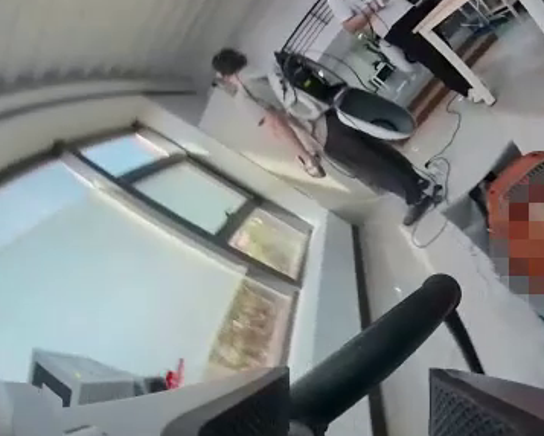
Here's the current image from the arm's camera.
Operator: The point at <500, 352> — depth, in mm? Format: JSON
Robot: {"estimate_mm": 365}
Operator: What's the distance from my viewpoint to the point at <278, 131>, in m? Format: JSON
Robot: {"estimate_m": 1.240}
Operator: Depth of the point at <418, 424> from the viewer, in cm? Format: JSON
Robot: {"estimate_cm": 47.9}
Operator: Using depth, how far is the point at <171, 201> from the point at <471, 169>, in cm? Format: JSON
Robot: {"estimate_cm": 199.2}
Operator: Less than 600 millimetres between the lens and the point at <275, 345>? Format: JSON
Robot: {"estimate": false}
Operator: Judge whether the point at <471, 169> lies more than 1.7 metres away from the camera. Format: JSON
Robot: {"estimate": false}
